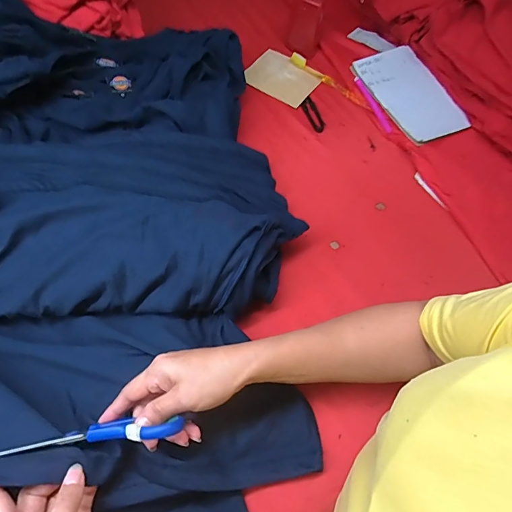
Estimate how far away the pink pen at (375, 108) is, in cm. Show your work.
Opposite edges: (356, 76), (391, 132)
True span parallel to the image plane ≈ 11.3 cm
Span in the image = √((391 - 356)² + (132 - 76)²) = 66 px
Focal length ≈ 380 px
Depth = focal length × true span / span in the image = 380 × 11.3 / 66 = 65.1 cm
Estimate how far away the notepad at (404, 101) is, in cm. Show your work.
Opposite edges: (377, 53), (444, 136)
True span parallel to the image plane ≈ 18.5 cm
Span in the image = √((444 - 377)² + (136 - 53)²) = 107 px
Depth = focal length × true span / span in the image = 380 × 18.5 / 107 = 65.7 cm
